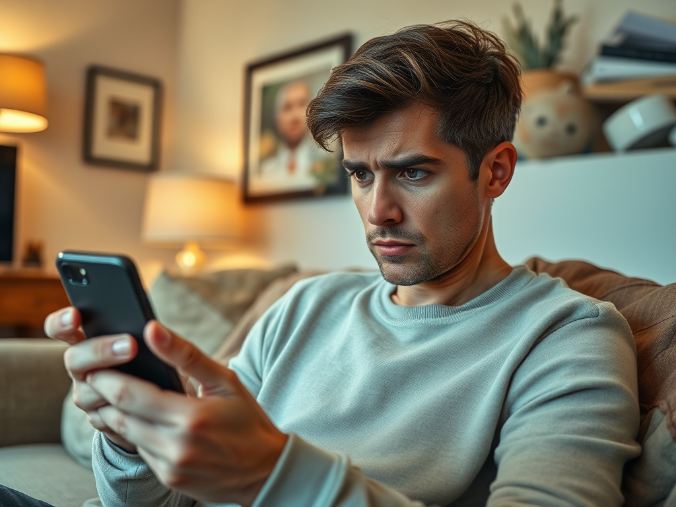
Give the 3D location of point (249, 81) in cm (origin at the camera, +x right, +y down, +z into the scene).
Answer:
(-43, -85, 332)

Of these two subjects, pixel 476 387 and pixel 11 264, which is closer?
pixel 476 387

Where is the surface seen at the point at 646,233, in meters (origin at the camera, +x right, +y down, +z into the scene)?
(0.77, -0.05, 1.68)

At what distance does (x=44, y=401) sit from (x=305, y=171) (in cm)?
159

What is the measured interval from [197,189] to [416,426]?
2.40 metres

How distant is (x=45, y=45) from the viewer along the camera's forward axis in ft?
11.1

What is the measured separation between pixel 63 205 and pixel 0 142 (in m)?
0.43

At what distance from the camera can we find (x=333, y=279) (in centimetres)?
120

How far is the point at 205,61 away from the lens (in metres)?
3.65

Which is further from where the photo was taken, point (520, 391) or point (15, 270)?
point (15, 270)

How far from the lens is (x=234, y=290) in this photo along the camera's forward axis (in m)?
2.07

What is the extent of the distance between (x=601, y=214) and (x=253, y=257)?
1.91m

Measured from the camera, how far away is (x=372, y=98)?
0.98 m

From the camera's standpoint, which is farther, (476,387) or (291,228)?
(291,228)

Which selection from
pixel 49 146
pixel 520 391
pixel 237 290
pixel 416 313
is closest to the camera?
pixel 520 391

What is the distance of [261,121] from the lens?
3254 mm

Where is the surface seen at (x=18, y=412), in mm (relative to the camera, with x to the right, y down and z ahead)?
(-804, 399, 1696)

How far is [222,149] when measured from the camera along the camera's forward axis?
11.6ft

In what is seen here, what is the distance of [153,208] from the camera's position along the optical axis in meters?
3.17

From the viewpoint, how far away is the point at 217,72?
141 inches

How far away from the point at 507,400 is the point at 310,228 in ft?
7.18

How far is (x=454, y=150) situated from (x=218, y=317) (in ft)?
3.64

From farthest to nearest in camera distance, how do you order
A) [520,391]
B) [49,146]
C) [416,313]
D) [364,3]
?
[49,146], [364,3], [416,313], [520,391]
